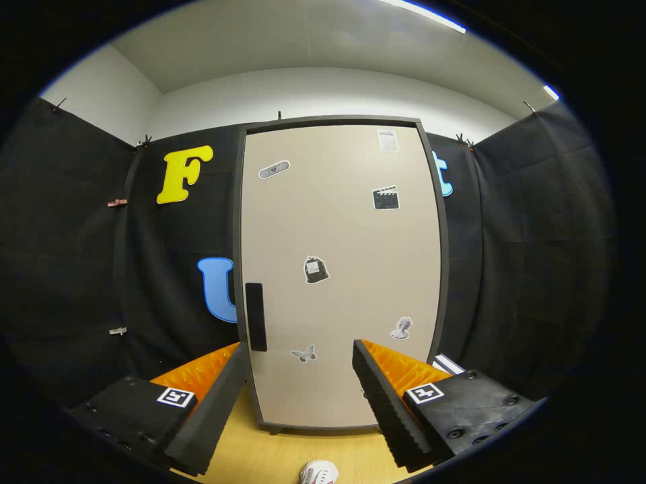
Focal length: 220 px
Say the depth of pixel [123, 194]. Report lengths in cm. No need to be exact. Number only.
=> 71
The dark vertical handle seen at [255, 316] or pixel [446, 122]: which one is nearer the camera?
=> dark vertical handle seen at [255, 316]
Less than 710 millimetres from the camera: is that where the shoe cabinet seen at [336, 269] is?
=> yep
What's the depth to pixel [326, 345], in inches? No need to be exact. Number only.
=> 14
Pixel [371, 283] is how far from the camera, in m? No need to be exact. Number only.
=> 0.35
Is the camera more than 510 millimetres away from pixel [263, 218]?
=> nope
